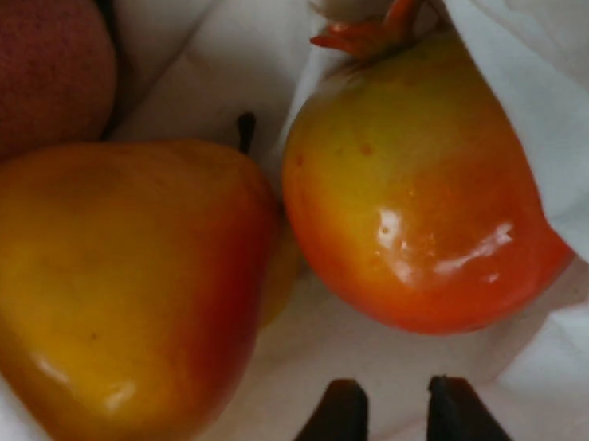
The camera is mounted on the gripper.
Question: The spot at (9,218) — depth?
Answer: 0.141m

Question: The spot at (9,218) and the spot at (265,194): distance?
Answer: 0.056m

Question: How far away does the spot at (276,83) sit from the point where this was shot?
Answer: 0.185m

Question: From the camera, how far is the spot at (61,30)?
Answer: 0.166m

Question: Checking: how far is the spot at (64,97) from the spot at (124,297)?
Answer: 0.053m

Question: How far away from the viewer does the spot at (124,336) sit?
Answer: 0.139m

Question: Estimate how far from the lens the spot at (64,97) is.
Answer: 0.168m

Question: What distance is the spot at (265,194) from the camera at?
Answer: 0.174m

